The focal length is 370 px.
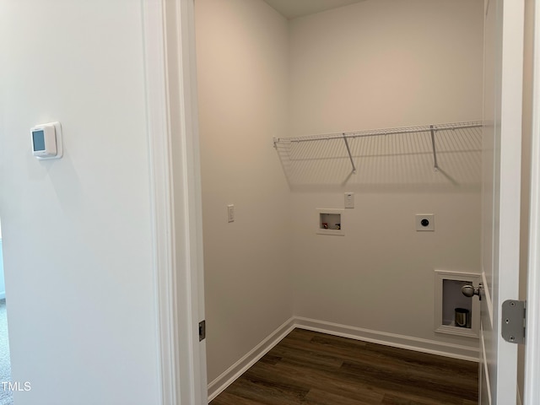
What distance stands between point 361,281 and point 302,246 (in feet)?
1.95

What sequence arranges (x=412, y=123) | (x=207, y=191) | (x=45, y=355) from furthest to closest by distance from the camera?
(x=412, y=123) → (x=207, y=191) → (x=45, y=355)

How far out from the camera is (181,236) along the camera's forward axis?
104cm

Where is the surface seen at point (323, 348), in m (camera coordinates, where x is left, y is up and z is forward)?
(-0.44, -1.19, 2.99)

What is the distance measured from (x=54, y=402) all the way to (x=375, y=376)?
1985 millimetres

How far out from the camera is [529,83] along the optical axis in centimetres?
73

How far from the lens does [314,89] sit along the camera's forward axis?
3.15 metres

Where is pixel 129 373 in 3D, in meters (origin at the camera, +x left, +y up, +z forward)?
(0.45, -0.55, 1.18)

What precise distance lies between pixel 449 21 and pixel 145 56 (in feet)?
8.05

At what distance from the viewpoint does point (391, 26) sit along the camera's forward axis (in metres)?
2.79

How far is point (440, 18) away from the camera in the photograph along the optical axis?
264 cm

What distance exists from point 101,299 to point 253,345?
182 centimetres

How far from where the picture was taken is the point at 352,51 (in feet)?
9.69

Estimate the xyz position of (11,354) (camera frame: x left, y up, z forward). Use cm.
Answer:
(113, -66, 159)

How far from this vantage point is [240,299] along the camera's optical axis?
265 centimetres

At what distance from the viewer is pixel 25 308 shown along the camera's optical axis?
150 centimetres

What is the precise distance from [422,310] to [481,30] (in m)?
2.08

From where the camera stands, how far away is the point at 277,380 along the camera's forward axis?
2549 mm

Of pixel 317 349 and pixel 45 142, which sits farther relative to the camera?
pixel 317 349

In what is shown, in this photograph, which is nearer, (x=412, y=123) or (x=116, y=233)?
(x=116, y=233)

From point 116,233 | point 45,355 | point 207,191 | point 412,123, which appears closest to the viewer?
point 116,233

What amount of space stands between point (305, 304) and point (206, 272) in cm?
137

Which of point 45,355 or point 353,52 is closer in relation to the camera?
point 45,355
